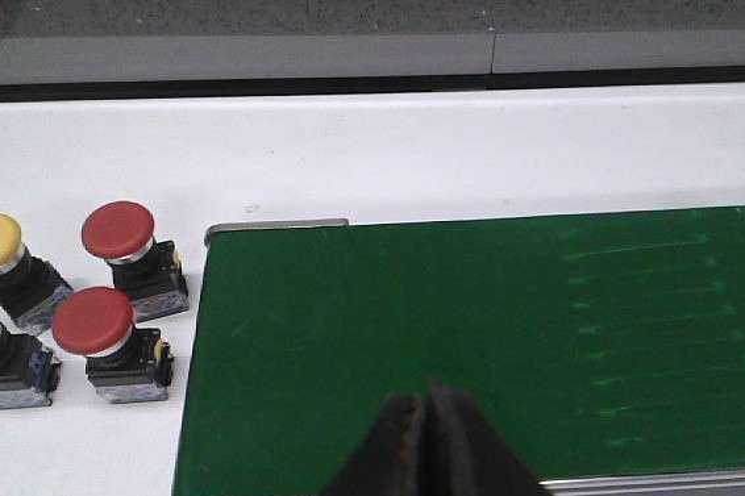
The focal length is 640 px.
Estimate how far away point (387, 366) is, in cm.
31.3
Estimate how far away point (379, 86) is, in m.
0.521
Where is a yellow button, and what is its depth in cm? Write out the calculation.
Location: (9, 229)
Edge pixels: (10, 217), (10, 259)
Size in pixels = 259 - 217 = 42 px
Actual size ~ 2.4 cm
Distance from the camera = focal length * actual size / size in pixels = 640 * 2.4 / 42 = 36.6 cm
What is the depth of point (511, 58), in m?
0.506
